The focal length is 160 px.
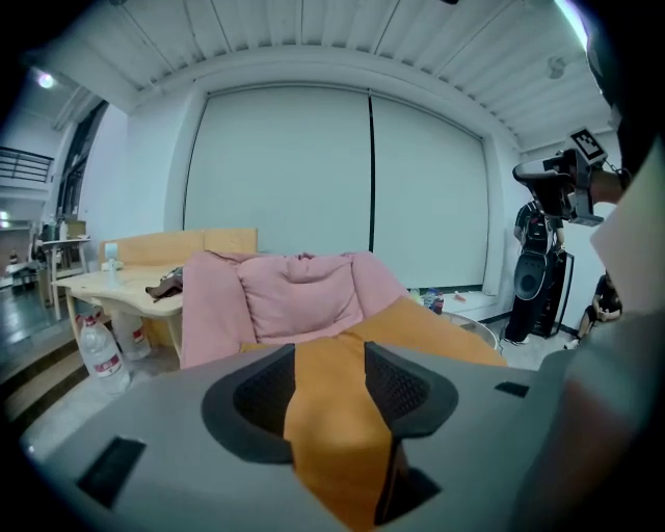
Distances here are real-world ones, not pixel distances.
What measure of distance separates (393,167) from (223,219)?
63.58 inches

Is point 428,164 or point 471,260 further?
point 471,260

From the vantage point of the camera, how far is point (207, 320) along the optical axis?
0.216m

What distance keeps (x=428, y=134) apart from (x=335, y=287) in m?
2.047

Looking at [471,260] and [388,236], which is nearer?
[388,236]

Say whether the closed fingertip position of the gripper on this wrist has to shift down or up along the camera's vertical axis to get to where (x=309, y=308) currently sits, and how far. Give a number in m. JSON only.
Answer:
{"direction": "down", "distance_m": 0.053}

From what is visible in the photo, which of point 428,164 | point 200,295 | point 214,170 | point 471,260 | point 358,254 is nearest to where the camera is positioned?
point 200,295

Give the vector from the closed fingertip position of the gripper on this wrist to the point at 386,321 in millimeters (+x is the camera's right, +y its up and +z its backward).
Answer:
(119, -70, -230)

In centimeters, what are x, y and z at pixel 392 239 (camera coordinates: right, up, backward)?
(56.9, 26.6, -138.8)

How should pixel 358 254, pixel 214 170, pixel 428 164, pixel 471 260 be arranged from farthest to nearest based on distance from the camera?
pixel 471 260 → pixel 428 164 → pixel 214 170 → pixel 358 254

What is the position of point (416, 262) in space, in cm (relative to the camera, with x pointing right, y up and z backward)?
(85.0, 5.7, -145.4)

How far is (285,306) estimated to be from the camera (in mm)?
373

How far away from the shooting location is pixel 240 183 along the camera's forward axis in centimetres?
115.3

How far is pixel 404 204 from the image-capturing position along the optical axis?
1352 millimetres

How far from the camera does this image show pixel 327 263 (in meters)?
0.499

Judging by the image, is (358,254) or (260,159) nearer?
(358,254)

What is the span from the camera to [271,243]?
1266 mm

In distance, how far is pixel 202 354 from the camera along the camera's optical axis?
0.577 ft

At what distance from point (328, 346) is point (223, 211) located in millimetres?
1446

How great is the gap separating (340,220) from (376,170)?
594mm

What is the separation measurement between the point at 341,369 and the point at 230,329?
203 mm

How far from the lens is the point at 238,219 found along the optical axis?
1.200m

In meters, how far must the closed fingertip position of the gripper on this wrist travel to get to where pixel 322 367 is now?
0.136

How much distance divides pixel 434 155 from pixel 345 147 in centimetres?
101.6

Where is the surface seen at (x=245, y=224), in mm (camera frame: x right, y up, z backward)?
(-722, 368, -1216)

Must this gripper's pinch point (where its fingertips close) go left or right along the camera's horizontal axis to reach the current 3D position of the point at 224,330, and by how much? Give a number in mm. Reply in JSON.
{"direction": "left", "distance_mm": 192}

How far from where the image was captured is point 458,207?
1.431 metres
